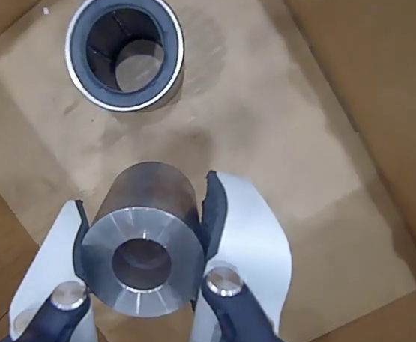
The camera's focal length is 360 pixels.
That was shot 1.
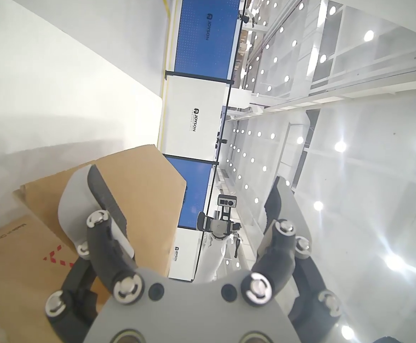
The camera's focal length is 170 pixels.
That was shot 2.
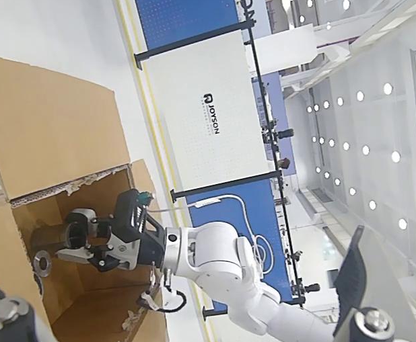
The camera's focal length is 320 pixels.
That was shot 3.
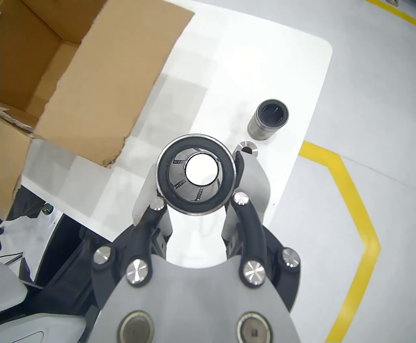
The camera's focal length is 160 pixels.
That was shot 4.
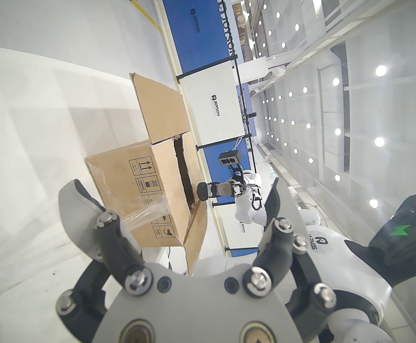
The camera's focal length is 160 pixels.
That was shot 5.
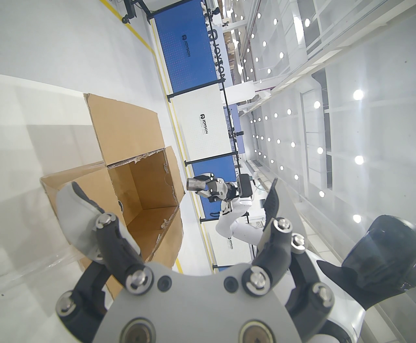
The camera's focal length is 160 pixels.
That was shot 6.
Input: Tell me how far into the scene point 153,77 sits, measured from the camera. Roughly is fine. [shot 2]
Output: About 2266 millimetres
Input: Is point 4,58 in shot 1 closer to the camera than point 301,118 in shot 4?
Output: Yes
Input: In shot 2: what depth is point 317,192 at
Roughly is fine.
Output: About 4959 millimetres
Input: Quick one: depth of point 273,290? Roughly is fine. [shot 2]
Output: About 61 millimetres
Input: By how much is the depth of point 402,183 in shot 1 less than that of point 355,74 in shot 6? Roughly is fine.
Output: 3152 millimetres
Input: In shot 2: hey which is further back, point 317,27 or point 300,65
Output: Point 300,65
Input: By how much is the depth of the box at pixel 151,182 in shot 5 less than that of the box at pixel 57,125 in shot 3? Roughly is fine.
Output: 52 millimetres
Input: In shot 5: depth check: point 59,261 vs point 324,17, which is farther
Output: Point 324,17
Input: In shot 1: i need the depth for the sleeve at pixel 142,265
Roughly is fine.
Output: About 101 millimetres
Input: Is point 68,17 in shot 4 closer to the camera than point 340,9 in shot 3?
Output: Yes
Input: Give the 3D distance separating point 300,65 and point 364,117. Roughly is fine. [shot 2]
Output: About 2514 millimetres
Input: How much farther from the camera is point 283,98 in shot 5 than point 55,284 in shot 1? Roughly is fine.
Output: 7056 millimetres
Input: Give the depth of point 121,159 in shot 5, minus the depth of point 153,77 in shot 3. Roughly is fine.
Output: -2945 millimetres
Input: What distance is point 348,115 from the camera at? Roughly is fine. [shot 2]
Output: About 4465 millimetres
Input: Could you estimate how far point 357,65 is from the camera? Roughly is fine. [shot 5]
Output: About 3801 millimetres
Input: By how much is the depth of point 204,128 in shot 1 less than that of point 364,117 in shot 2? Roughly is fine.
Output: 3873 millimetres
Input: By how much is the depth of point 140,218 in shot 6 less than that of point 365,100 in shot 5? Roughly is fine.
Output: 3287 millimetres
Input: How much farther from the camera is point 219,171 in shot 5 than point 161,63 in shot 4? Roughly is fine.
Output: 3352 millimetres
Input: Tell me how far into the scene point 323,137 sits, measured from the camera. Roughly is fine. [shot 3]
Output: About 7520 millimetres
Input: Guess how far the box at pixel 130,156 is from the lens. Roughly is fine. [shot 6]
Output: About 327 millimetres
